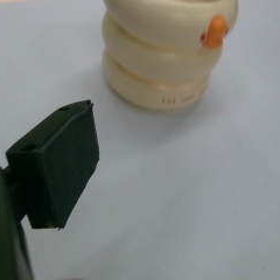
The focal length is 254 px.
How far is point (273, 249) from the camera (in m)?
0.180
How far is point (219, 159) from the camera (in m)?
0.215
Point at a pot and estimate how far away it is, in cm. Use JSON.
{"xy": [166, 53], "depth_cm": 17.5}
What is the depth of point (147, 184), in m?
0.186
